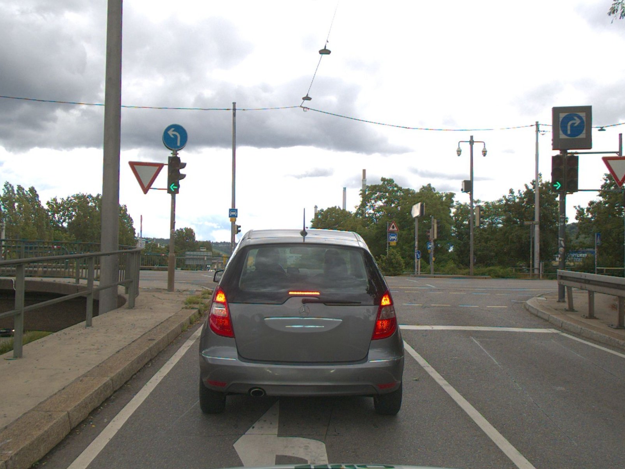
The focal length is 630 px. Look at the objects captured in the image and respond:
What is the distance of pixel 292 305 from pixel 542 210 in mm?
47637

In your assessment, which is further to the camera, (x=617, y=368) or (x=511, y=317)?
(x=511, y=317)

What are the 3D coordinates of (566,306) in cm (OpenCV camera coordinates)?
(563, 152, 1400)

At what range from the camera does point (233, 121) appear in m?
46.5

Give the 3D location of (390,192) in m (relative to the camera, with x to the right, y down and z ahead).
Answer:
(9.10, -4.63, 73.78)

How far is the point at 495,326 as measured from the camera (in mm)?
11409

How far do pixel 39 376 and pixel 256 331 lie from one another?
2.34 m

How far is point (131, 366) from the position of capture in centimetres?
654

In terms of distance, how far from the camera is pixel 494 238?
58512 mm

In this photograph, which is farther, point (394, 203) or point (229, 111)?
point (394, 203)

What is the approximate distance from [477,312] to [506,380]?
6.96 metres

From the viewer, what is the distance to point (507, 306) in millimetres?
15470

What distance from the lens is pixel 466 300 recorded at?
55.1ft

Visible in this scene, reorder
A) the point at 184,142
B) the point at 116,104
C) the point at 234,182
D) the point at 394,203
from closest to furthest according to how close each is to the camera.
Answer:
the point at 116,104
the point at 184,142
the point at 234,182
the point at 394,203

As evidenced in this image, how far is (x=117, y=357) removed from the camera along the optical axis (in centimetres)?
685

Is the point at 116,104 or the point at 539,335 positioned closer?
the point at 539,335

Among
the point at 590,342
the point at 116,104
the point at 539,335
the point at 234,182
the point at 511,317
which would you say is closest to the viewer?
the point at 590,342

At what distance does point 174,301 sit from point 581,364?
25.9ft

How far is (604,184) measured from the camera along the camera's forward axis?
152 feet

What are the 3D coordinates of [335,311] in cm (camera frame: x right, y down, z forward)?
(19, 60, 513)

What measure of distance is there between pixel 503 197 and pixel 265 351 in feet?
161

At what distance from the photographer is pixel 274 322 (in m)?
5.05

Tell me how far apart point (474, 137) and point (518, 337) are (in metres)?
20.8
